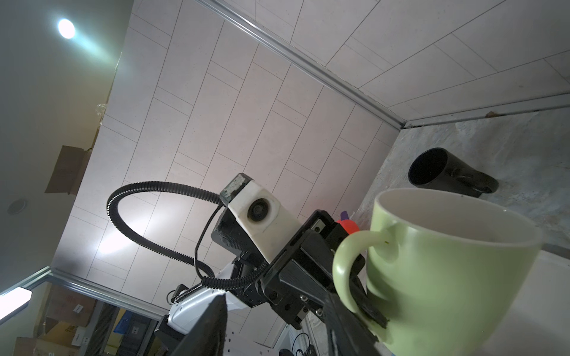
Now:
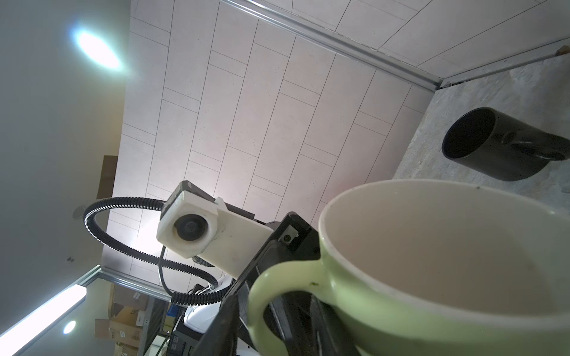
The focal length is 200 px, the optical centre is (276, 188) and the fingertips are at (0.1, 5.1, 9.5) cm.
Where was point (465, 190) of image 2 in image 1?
[454, 197]
